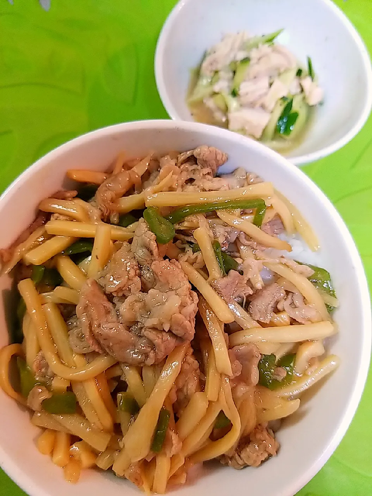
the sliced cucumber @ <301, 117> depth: 0.350 meters
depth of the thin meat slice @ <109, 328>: 0.222 meters
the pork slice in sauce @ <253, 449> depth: 0.237 meters
